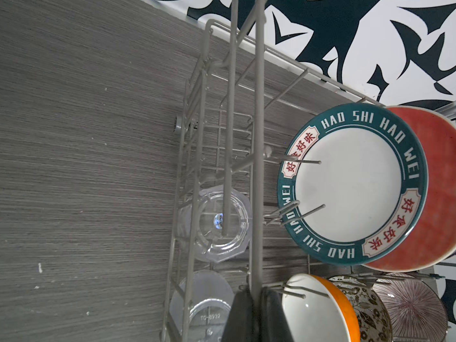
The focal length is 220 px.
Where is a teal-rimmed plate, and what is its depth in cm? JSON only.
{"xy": [369, 180], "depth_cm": 27.4}
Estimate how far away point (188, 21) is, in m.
0.384
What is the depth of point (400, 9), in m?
0.403
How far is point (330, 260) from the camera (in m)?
0.275
